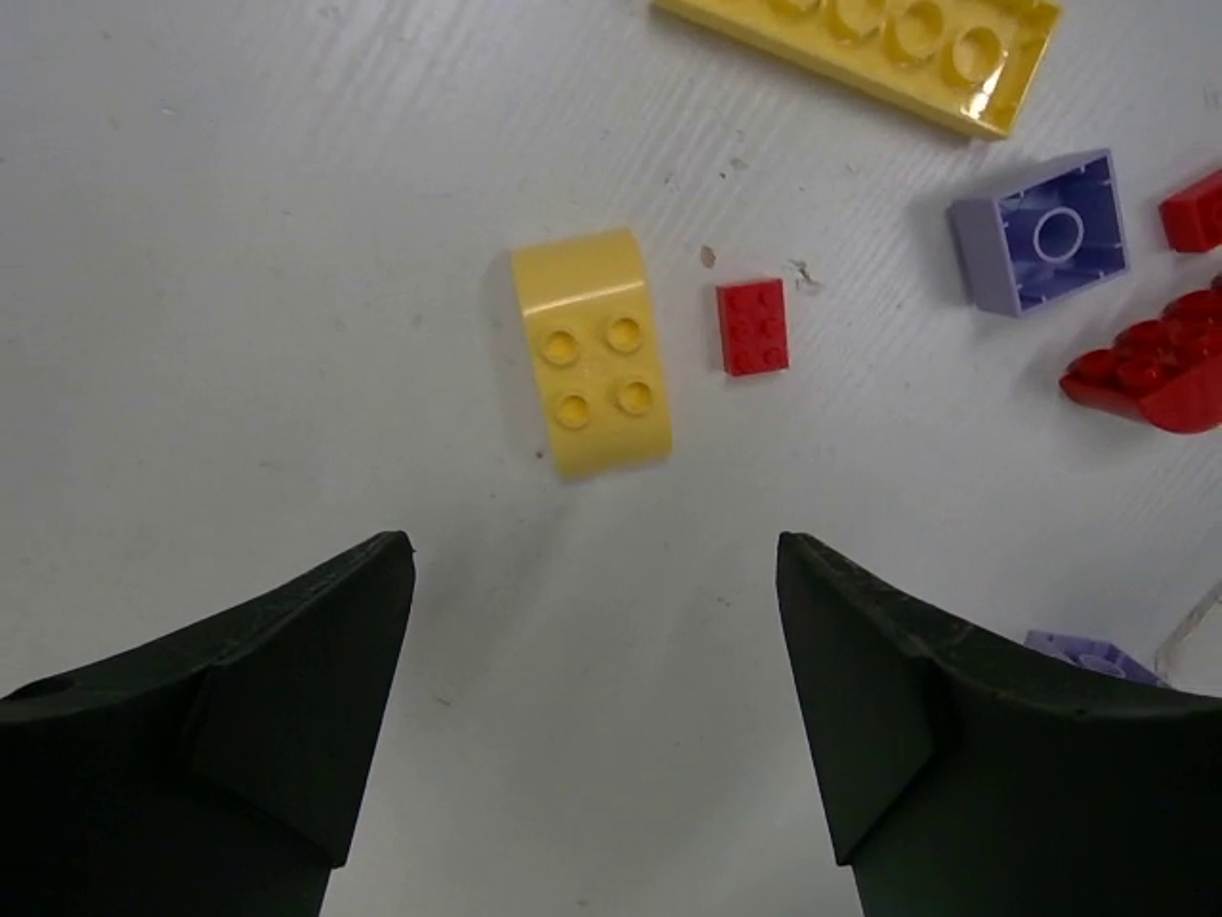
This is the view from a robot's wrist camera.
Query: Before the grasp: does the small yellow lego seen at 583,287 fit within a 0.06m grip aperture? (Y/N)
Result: Y.
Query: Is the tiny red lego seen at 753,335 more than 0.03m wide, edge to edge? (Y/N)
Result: N.
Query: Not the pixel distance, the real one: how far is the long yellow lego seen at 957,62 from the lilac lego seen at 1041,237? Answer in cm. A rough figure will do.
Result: A straight line from the long yellow lego seen at 957,62 to the lilac lego seen at 1041,237 would be 5cm long.
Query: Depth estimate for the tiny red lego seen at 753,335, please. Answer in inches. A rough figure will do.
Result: From the viewpoint of this photo, the tiny red lego seen at 753,335 is 8in away.
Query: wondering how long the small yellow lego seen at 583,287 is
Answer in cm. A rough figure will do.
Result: From one end to the other, the small yellow lego seen at 583,287 is roughly 6cm.
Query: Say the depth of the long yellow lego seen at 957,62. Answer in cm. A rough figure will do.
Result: Measured from the camera, the long yellow lego seen at 957,62 is 18cm away.
